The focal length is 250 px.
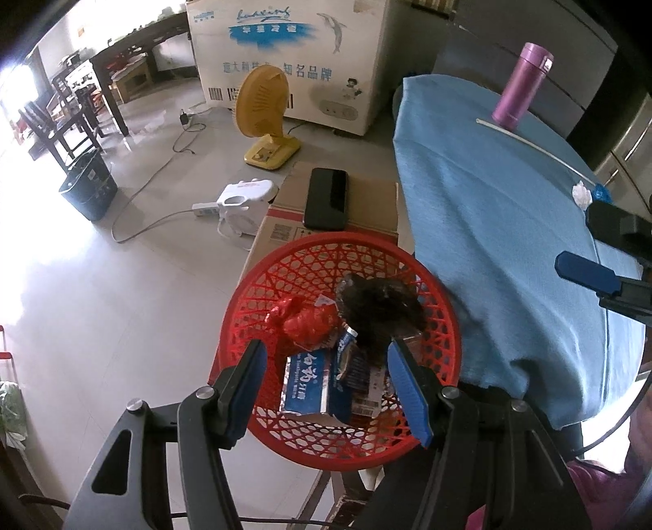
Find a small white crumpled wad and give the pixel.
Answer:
(582, 195)

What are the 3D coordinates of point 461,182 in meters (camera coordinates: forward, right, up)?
(0.243, 0.156, 0.111)

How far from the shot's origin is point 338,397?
24.1cm

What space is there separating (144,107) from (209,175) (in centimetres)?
157.8

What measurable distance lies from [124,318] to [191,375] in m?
0.385

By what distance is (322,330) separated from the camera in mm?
262

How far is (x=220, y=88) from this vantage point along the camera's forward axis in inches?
41.17

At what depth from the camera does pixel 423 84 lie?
14.50 inches

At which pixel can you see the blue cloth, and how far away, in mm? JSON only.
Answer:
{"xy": [489, 212], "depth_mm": 230}

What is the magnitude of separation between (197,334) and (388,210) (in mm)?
700

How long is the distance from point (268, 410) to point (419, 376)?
19.5cm

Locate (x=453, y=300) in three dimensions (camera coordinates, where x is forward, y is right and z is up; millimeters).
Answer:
(244, 138, -23)

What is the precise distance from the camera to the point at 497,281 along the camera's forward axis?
0.199m

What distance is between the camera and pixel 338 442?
0.224 m

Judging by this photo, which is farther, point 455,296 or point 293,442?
point 455,296

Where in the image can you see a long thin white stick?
(529,143)

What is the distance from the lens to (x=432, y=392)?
0.079 metres

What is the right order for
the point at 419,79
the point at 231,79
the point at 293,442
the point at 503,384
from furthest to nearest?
the point at 231,79 > the point at 419,79 > the point at 503,384 > the point at 293,442

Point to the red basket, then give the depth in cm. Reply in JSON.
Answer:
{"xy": [342, 285], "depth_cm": 28.8}

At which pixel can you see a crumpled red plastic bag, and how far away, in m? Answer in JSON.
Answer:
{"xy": [310, 326], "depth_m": 0.261}

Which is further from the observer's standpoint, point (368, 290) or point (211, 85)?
point (211, 85)

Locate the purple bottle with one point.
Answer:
(522, 85)

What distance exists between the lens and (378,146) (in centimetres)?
112.4
